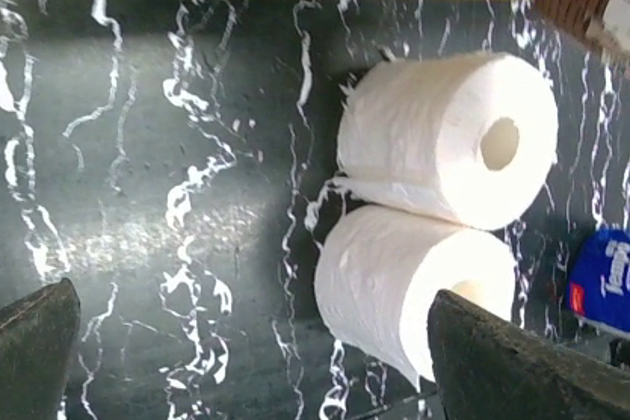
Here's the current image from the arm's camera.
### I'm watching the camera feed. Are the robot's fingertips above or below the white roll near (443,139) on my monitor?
Below

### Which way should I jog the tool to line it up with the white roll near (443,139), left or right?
Right

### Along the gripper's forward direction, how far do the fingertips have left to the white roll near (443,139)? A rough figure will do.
Approximately 0.19 m

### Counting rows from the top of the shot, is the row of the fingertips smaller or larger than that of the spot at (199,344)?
Smaller

